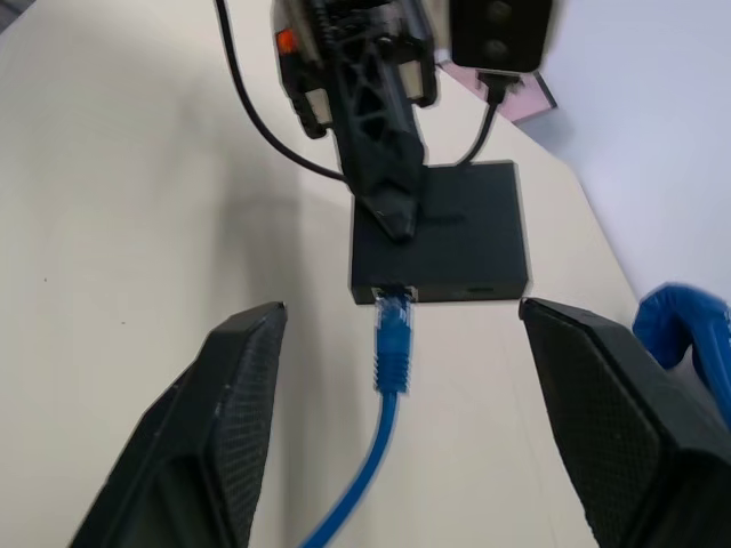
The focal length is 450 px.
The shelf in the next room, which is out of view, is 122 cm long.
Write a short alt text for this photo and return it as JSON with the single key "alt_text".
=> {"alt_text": "A robot gripper touching a small box with a cable plugged into it, above a pale tabletop"}
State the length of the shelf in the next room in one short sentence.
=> The shelf in the next room is 122 cm long.
What's the depth of pixel (572, 430) in this frame? Say it as you would aloud.
=> eight centimetres
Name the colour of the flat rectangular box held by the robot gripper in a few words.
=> Black.
Is the plug at (393, 308) less than 6 centimetres away from where the picture was taken? (yes/no)
=> no
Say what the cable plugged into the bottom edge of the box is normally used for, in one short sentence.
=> It is normally used to carry network data between devices.
